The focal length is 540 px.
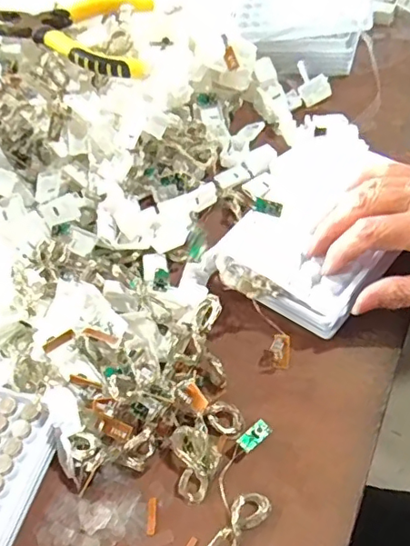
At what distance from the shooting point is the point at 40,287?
0.373 meters

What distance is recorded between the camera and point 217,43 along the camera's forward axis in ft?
1.661

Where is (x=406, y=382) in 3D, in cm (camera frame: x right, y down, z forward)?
(41.3, 22.3, 106.0)

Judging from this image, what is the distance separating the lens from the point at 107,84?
0.497 m

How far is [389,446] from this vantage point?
970 mm

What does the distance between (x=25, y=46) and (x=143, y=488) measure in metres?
0.401

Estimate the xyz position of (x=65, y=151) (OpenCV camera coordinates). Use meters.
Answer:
(-0.116, -0.098, 0.479)

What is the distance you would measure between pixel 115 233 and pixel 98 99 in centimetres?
13.3

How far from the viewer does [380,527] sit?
0.475m

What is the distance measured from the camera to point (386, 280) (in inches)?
12.55

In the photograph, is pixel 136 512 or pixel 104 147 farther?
pixel 104 147

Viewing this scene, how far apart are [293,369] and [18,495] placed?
0.186 metres

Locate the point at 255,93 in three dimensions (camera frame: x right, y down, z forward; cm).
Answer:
(4.8, -16.0, 52.5)

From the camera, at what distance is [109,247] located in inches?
16.35

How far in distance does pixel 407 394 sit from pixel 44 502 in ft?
2.934

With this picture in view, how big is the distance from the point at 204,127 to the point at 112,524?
34.6 centimetres

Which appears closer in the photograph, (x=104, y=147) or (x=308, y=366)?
(x=308, y=366)

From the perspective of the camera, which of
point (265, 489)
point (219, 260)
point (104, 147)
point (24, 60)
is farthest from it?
point (24, 60)

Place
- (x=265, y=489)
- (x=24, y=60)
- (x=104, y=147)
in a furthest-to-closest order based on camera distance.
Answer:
(x=24, y=60) → (x=104, y=147) → (x=265, y=489)

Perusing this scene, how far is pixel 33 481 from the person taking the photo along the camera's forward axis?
308 mm

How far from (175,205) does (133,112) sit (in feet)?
0.313

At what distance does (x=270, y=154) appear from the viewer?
472mm

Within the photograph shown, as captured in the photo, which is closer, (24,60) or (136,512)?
(136,512)
